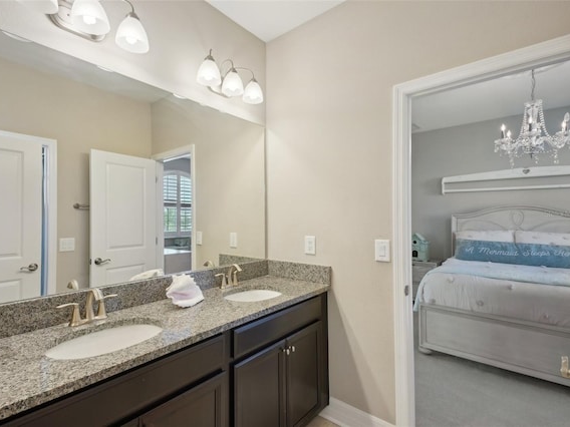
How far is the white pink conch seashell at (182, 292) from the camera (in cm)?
156.9
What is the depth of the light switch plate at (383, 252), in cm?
177.1
